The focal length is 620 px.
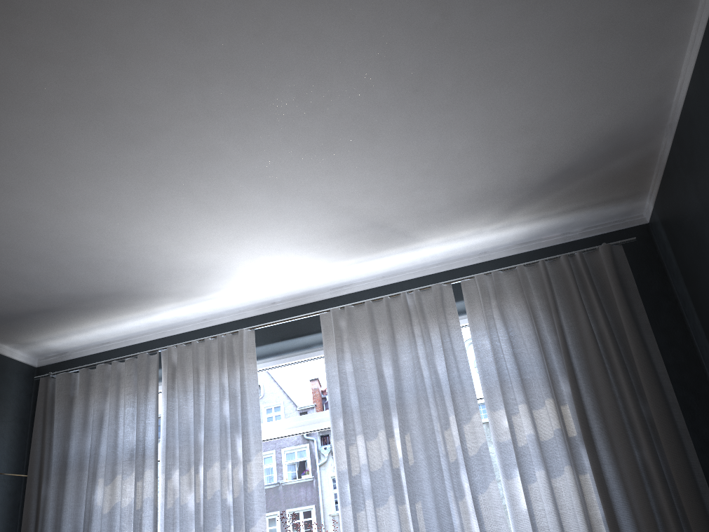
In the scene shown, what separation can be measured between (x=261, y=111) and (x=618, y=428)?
230 centimetres

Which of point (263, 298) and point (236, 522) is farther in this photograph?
point (263, 298)

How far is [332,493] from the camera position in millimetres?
3789

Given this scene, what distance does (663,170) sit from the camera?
3239 millimetres

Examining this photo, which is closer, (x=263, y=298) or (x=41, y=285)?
(x=41, y=285)

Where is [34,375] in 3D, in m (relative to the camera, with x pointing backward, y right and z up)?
(-4.51, -2.33, -0.80)

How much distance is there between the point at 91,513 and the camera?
3.77 m

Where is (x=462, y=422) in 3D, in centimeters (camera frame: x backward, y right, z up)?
(-332, 58, -84)

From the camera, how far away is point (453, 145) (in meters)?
2.92

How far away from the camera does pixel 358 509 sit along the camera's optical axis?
3.28 m

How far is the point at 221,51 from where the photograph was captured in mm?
2261

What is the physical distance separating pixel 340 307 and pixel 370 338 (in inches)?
11.2

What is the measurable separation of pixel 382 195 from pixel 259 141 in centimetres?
77

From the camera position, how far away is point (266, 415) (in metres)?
4.13

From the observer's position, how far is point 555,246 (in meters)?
3.83

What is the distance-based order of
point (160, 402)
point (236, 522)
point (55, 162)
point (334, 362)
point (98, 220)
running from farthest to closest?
point (160, 402) → point (334, 362) → point (236, 522) → point (98, 220) → point (55, 162)

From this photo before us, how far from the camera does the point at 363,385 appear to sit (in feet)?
11.7

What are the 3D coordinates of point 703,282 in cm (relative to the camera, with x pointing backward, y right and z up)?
(-305, 171, -8)

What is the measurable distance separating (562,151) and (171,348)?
2658 millimetres

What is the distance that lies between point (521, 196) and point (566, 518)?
166 centimetres

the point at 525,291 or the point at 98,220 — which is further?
the point at 525,291

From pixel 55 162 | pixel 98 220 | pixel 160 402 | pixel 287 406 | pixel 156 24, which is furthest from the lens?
pixel 160 402

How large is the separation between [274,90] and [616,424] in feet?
7.57
